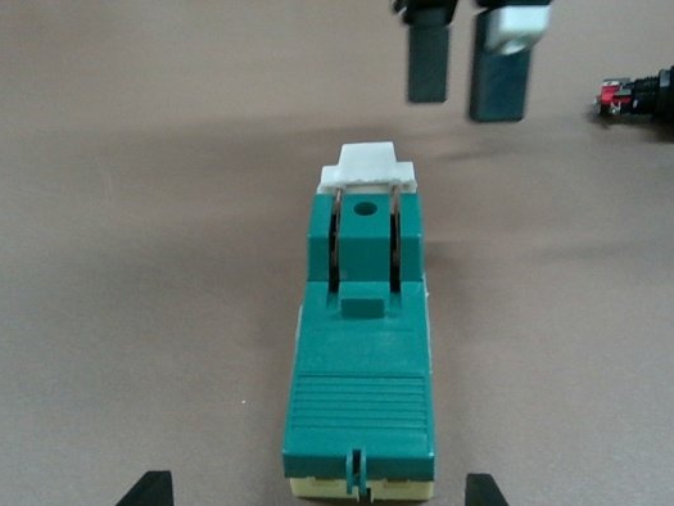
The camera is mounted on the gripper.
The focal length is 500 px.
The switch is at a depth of 15.3 centimeters.
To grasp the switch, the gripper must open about 4.4 centimeters.
